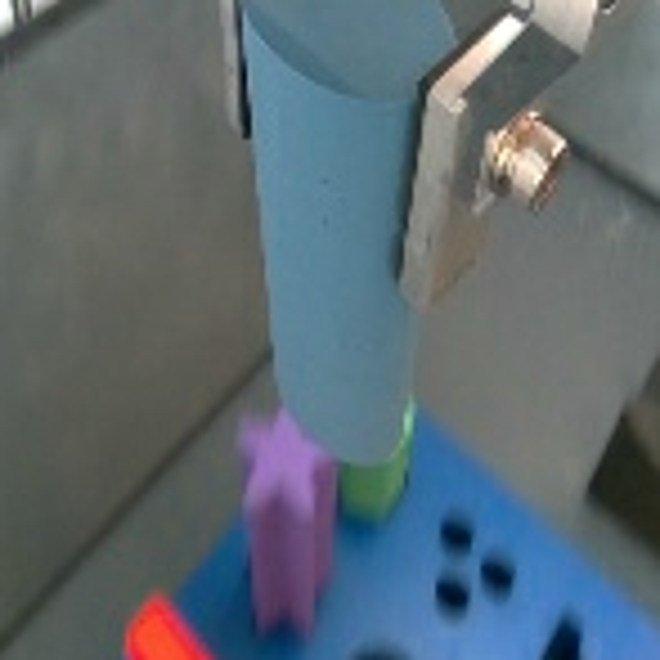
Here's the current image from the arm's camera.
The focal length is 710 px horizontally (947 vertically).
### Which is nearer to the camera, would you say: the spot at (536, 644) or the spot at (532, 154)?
The spot at (532, 154), it seems.

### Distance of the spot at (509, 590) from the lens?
Roughly 15.6 inches from the viewpoint.

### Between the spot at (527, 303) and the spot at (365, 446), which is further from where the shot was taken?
Farther: the spot at (527, 303)

